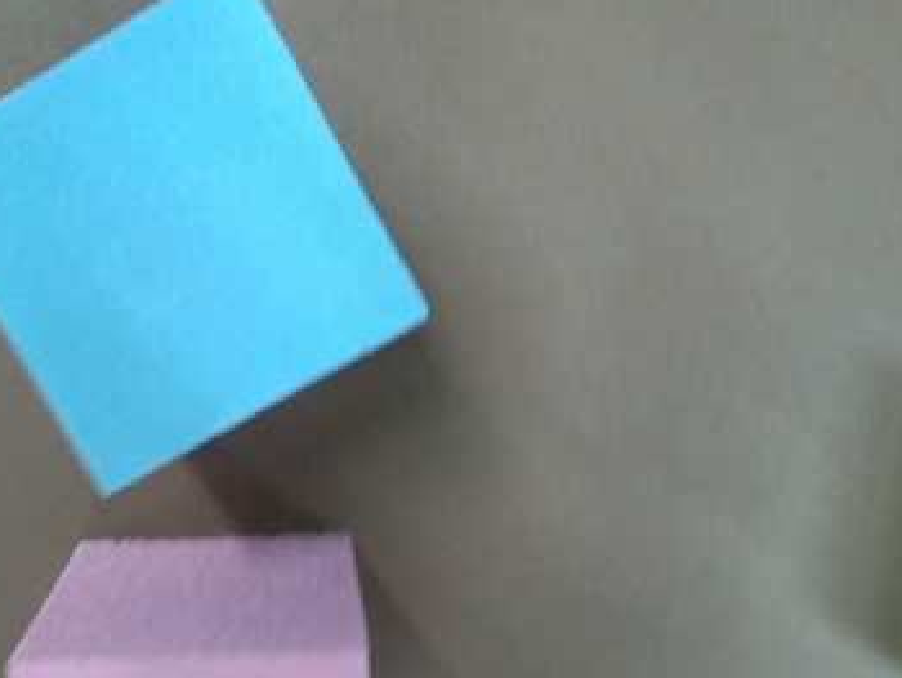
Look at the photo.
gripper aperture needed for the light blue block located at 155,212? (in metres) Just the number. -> 0.057
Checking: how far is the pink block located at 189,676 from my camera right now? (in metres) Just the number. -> 0.164
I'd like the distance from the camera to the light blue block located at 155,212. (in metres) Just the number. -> 0.147
